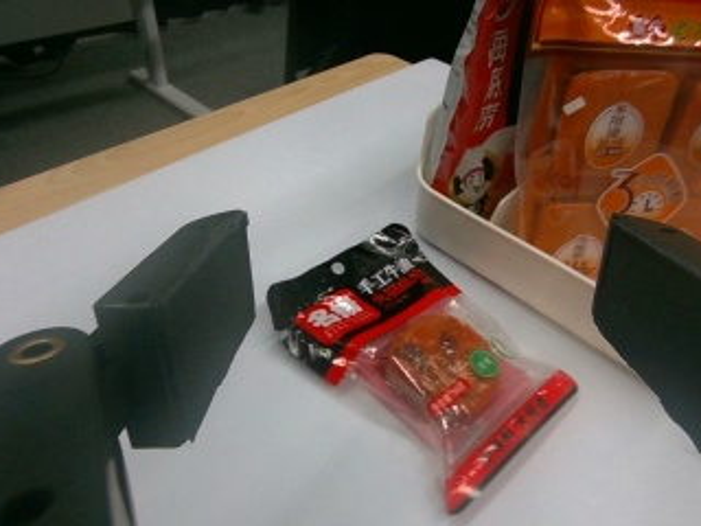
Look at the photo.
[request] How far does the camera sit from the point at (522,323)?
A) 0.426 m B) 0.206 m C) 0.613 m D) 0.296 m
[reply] D
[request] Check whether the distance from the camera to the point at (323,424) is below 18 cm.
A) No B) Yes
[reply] A
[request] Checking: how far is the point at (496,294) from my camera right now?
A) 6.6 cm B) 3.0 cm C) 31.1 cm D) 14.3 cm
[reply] C
